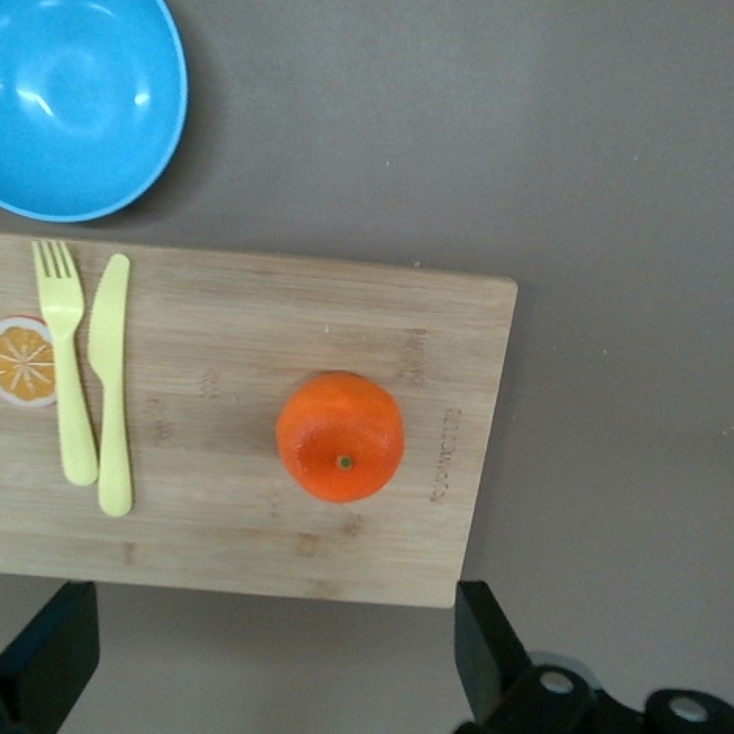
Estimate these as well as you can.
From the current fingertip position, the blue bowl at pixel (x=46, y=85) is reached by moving 13.8 cm to the left, 20.0 cm up and 18.3 cm forward.
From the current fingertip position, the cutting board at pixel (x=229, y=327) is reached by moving 4.4 cm to the left, 6.7 cm up and 21.4 cm forward.
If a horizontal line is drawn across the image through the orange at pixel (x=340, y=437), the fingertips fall below it.
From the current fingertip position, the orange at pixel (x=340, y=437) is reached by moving 2.3 cm to the right, 0.8 cm up and 16.9 cm forward.
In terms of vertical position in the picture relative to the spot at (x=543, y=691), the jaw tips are further up.
